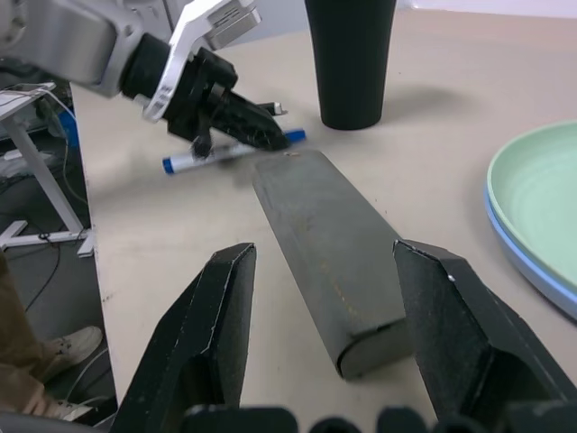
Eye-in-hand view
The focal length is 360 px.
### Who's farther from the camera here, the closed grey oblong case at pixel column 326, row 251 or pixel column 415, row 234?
pixel column 415, row 234

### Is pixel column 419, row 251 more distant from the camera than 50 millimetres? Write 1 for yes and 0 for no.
1

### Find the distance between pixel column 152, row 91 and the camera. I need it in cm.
25.4 centimetres

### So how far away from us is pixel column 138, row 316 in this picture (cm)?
19.7 centimetres

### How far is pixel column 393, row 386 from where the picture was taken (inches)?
5.7 inches

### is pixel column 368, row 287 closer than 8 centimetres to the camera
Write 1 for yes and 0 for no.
0

